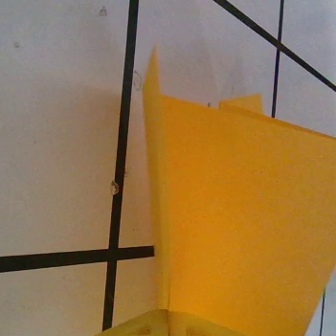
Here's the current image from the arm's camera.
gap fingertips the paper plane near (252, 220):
2 in
